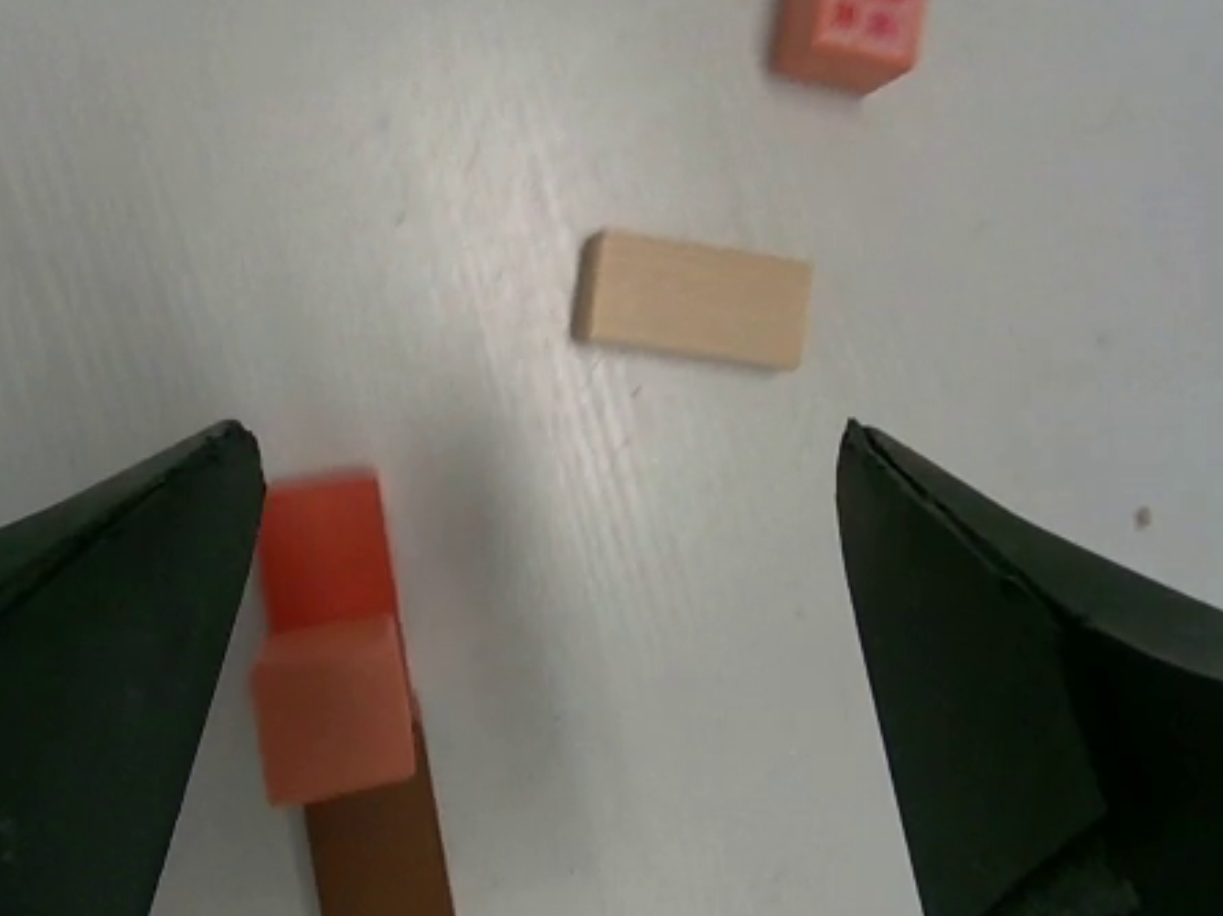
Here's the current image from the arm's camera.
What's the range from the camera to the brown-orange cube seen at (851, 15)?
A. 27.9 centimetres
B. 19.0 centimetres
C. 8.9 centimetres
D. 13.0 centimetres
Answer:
A.
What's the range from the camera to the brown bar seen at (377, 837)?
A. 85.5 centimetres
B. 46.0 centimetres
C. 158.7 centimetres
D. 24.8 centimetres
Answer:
D.
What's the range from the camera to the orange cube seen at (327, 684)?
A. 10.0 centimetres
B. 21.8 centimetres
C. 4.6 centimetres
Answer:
B.
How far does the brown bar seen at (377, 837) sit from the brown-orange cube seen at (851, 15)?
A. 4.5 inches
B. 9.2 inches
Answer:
B.
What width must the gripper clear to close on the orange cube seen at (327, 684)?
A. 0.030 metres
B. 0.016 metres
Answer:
A.
